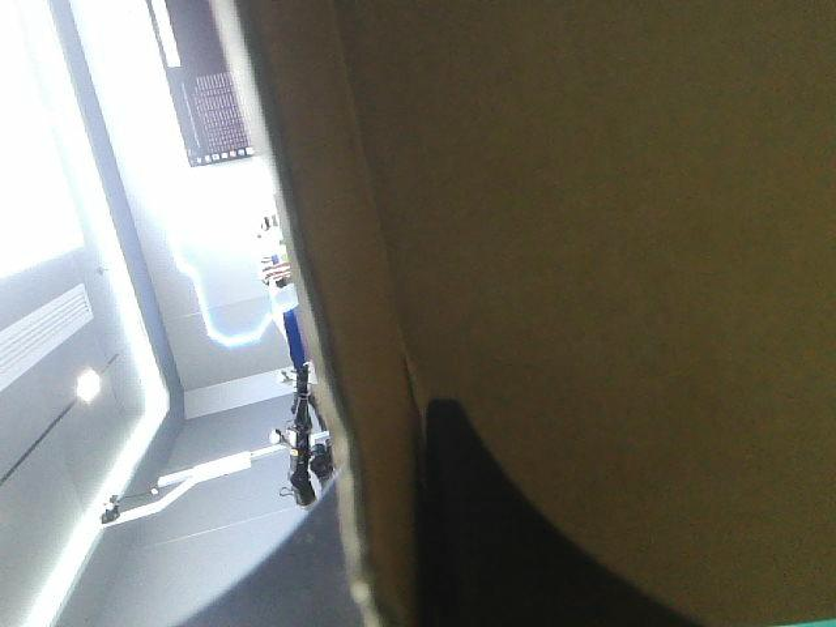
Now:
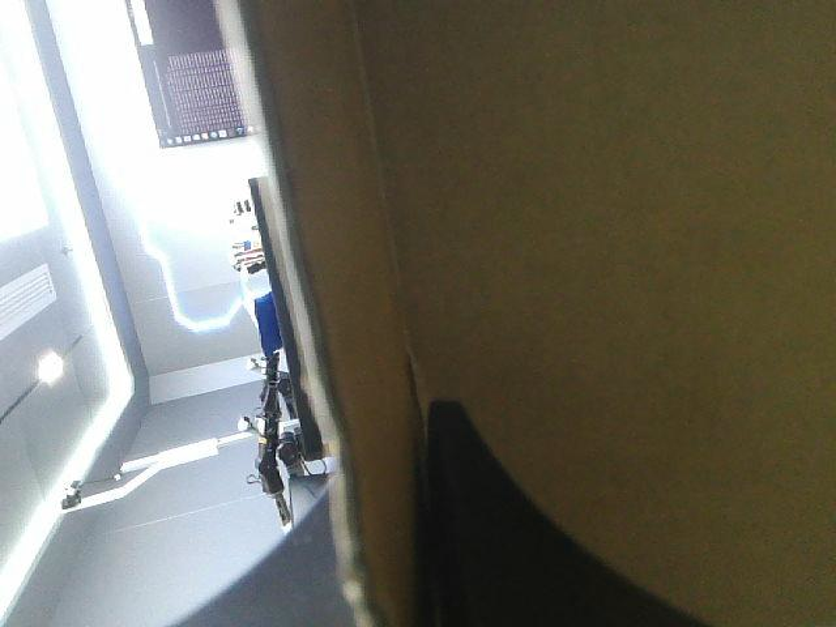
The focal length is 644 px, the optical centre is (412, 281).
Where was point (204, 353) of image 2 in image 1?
[236, 367]
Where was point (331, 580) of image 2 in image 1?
on the gripper
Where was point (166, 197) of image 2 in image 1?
[196, 215]
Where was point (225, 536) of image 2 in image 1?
[261, 549]
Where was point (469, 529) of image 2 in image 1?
on the gripper
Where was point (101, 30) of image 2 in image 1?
[130, 55]
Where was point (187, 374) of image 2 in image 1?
[220, 388]
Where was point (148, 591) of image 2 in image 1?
[186, 604]
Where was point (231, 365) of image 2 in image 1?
[263, 378]
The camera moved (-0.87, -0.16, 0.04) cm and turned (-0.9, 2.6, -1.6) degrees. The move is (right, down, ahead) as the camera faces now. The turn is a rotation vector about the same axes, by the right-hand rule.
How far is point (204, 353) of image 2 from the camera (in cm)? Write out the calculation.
Match in image 1: (236, 367)
Lens distortion: small
Without the rotation = (236, 367) rotated by (0.9, -2.6, 1.6) degrees = (202, 352)
Disparity in x = 202 - 204 = -2 px, too small to triangulate
Depth by eye ≈ 369.8 cm
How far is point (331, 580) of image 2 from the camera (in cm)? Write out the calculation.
Match in image 1: it moves with the camera, so can't triangulate
Depth by eye ≈ 6.6 cm
